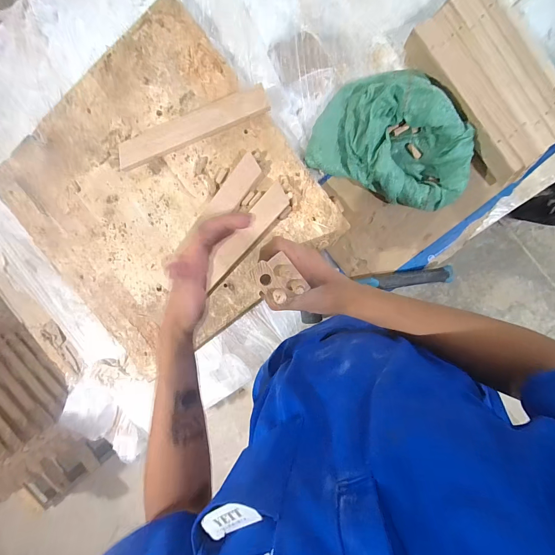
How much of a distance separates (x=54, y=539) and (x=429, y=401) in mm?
2508

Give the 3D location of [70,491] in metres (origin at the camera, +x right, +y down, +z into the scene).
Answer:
(-1.202, 1.248, 1.729)

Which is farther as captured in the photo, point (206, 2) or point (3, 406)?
point (3, 406)

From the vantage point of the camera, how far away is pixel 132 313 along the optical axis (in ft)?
2.362

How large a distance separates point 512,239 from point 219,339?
1.377m

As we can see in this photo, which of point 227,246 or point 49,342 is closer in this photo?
point 227,246

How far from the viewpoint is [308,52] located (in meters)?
0.671

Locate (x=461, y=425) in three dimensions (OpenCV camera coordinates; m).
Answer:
(0.140, 0.113, 0.225)

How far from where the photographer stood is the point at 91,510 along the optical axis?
5.670 feet

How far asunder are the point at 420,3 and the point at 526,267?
3.980 ft

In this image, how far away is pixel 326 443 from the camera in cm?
25.2

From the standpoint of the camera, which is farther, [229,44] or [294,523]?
[229,44]

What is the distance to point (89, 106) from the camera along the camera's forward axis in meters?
0.682

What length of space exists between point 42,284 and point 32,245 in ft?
0.315

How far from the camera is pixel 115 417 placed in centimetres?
78.0

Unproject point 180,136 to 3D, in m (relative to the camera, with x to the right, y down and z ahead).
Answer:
(-0.203, -0.295, 0.671)

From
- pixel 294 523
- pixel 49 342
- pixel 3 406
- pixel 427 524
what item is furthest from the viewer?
pixel 3 406

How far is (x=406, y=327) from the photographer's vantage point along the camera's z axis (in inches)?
15.21

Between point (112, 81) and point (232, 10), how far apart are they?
0.292 metres

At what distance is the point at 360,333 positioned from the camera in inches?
16.15

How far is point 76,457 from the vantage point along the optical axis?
171.8 cm

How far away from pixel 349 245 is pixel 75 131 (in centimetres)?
64.2

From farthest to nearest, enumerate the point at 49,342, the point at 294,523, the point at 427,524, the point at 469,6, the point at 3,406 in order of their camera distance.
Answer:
1. the point at 3,406
2. the point at 49,342
3. the point at 469,6
4. the point at 294,523
5. the point at 427,524
